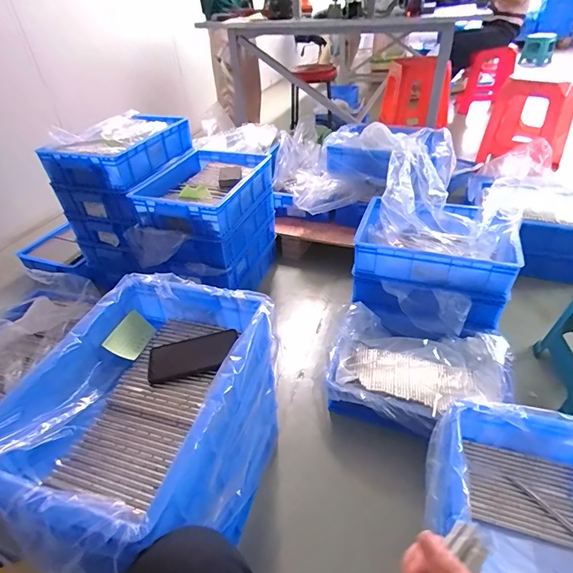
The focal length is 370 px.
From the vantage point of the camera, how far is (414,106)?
100.70 inches

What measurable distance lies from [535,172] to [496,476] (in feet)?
4.451

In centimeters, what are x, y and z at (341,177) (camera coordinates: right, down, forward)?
(21.2, -41.8, 143.3)

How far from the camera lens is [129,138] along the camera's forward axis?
4.116 ft

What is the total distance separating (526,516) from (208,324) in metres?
0.668

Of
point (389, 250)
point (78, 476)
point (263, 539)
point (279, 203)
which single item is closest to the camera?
point (78, 476)

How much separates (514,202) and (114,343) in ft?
4.389

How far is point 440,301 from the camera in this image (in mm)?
992

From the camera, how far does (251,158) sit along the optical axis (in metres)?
1.317

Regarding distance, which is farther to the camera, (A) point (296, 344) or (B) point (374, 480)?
(A) point (296, 344)

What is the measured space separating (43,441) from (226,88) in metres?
2.254

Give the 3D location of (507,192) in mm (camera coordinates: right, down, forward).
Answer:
(792, -336, 1345)

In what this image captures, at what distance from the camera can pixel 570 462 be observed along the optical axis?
72.1 centimetres

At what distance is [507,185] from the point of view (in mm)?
1365

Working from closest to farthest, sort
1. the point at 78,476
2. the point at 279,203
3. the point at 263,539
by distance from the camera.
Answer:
the point at 78,476
the point at 263,539
the point at 279,203

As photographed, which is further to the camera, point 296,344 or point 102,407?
point 296,344

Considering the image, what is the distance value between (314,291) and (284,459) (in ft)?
2.113

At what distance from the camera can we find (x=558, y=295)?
1286 mm

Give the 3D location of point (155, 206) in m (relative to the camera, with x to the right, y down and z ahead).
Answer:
(-0.381, -0.232, 1.094)

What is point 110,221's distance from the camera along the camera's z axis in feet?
3.891

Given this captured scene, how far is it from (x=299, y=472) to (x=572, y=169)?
7.719ft

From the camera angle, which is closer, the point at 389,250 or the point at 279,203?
the point at 389,250

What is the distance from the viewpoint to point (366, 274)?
106.8 cm
